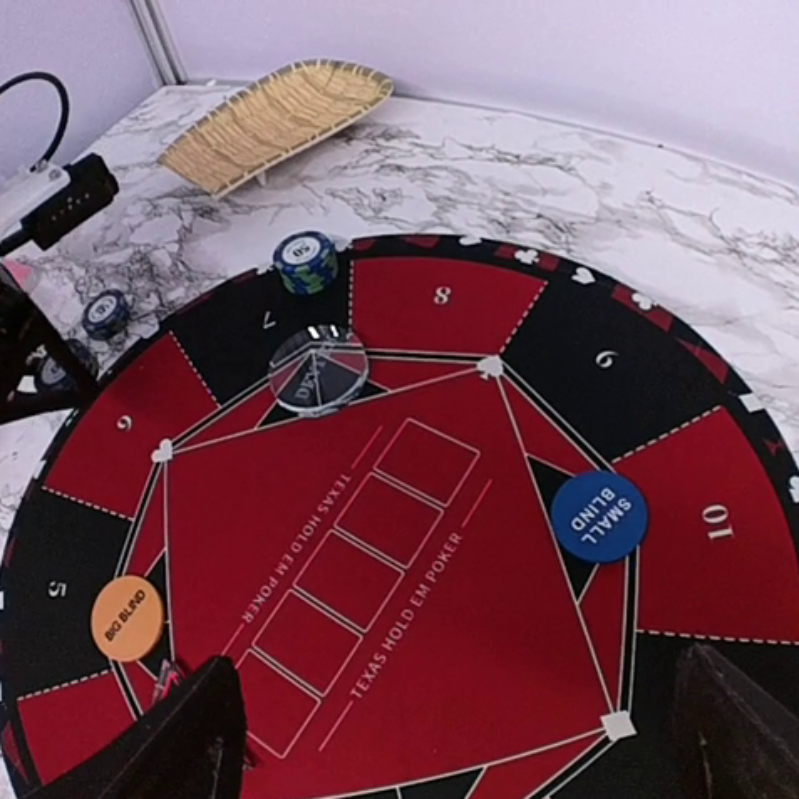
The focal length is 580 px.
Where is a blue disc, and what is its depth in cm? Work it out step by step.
Pixel: (600, 515)
Opposite edges: (551, 516), (649, 516)
Apparent span = 649 - 551 = 98 px
True span: about 4.9 cm
Distance = focal length * true span / apparent span = 580 * 4.9 / 98 = 29.0 cm
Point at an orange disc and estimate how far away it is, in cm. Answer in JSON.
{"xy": [128, 610], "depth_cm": 26.2}
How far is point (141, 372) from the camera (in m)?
0.357
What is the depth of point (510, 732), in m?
0.225
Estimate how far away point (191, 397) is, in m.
0.341
